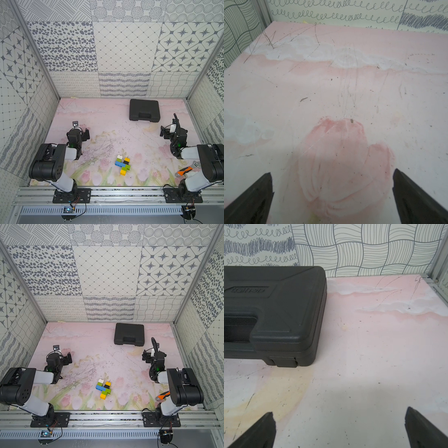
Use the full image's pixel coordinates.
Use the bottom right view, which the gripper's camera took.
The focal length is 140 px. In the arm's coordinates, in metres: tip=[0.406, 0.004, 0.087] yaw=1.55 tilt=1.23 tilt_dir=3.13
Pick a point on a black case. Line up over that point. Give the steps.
Black case: at (236, 312)
Where the gripper would land: (340, 442)
Error right in the picture: about -0.142 m
Error up in the picture: about 0.126 m
Picture right, in the arm's axes = (cos(yaw), sin(yaw)) = (cos(1.55), sin(1.55)) = (0.021, 1.000)
Picture up, in the arm's axes = (-sin(yaw), cos(yaw)) = (-1.000, 0.021)
Move = error right * picture right + error up * picture up = -0.142 * (0.021, 1.000) + 0.126 * (-1.000, 0.021) = (-0.129, -0.139) m
New position = tip + move = (0.406, 0.004) + (-0.129, -0.139) = (0.277, -0.135) m
Length of the move = sqrt((-0.129)^2 + (-0.139)^2) = 0.190 m
Lined up before the move (within 0.02 m)? 0.190 >= 0.02, so no
